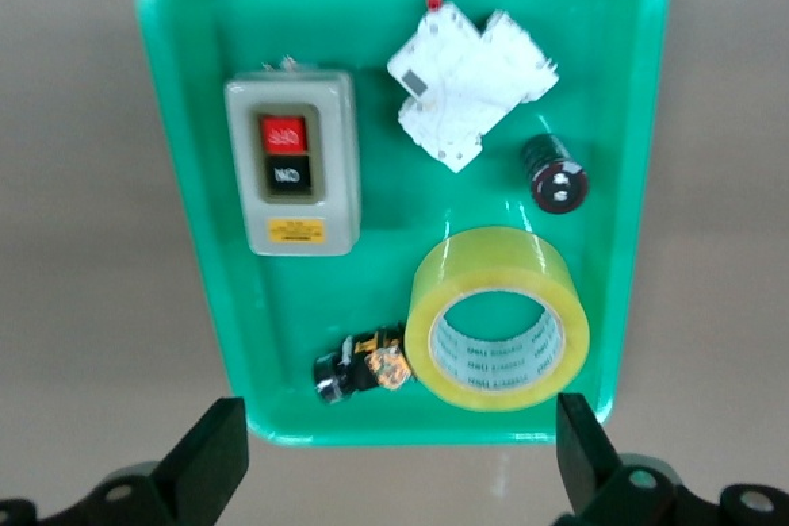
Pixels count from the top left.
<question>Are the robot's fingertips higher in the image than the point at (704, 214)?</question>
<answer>No.</answer>
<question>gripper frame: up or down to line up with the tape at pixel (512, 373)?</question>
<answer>For pointing at the tape at pixel (512, 373), the required vertical shift in gripper coordinates is down.</answer>
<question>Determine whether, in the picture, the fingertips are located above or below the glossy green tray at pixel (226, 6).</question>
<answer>The fingertips appear below the glossy green tray at pixel (226, 6) in the picture.</answer>
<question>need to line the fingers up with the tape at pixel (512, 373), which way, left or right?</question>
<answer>I'm going with right.</answer>
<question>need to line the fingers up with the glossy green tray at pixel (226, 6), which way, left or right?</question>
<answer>I'm going with left.</answer>
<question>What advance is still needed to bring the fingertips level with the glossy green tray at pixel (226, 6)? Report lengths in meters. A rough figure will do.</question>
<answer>I'd say 0.13 m.</answer>
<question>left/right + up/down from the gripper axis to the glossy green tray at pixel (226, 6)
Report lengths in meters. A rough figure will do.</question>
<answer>Move the gripper 0.10 m left and 0.16 m up.</answer>
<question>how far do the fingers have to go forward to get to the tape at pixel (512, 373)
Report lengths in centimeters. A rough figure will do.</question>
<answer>The tape at pixel (512, 373): 17 cm.</answer>
